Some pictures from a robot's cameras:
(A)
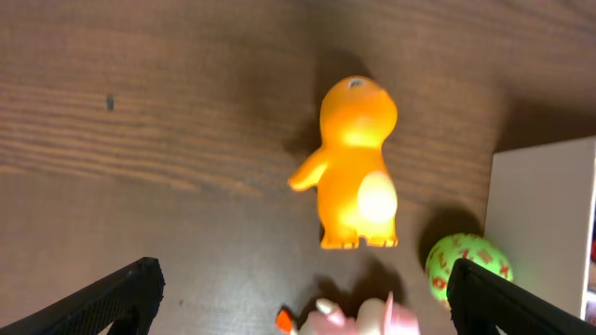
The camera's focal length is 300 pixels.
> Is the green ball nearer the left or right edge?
right
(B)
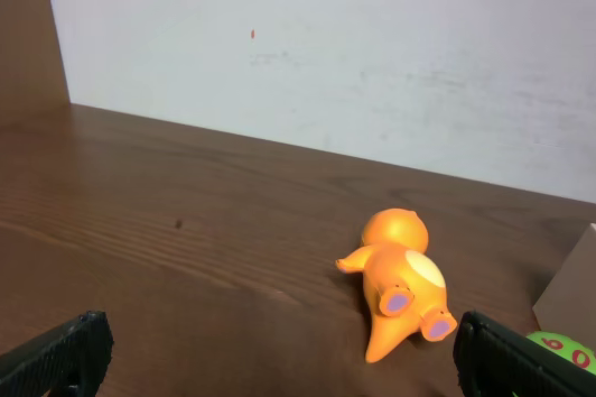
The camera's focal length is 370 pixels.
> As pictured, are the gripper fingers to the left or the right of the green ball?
left
